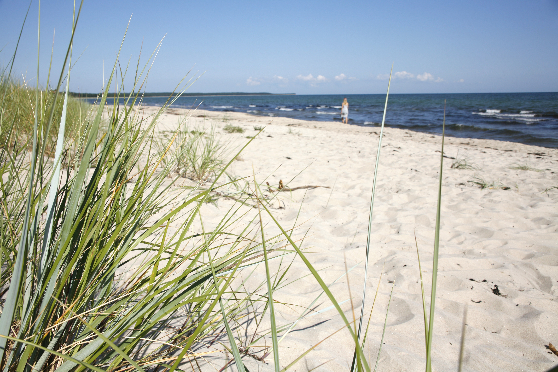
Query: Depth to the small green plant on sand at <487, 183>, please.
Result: Roughly 4.80 m
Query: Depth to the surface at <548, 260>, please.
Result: Roughly 2.88 m
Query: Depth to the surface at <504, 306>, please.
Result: Roughly 2.43 m
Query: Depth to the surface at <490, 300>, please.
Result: Roughly 2.48 m
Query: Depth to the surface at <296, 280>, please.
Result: Roughly 2.62 m
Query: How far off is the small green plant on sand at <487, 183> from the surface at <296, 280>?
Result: Roughly 3.63 m
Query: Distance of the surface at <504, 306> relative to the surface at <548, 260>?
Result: Roughly 0.84 m
